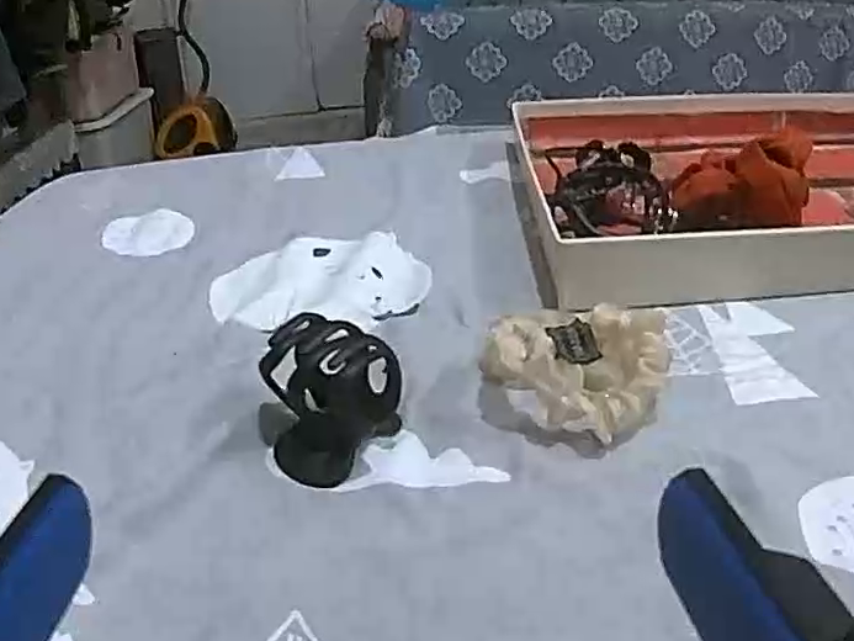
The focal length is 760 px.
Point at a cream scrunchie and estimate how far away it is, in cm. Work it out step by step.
Pixel: (576, 372)
Edge pixels: (481, 358), (665, 385)
Size in the image = √((665 - 481)² + (385 - 358)²) = 186 px
Actual size ≈ 6.6 cm
Depth = focal length × actual size / size in the image = 760 × 6.6 / 186 = 27.0 cm
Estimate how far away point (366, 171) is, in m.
0.513
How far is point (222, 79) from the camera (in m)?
3.536
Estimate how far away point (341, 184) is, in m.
0.500
